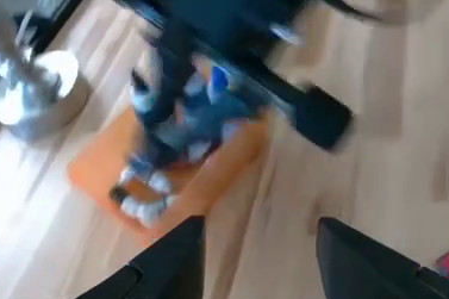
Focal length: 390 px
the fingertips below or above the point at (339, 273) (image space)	above
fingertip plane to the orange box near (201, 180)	10.7 inches
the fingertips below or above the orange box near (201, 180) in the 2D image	below
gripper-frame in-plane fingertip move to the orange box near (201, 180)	1.7 inches to the left; 3.5 inches down
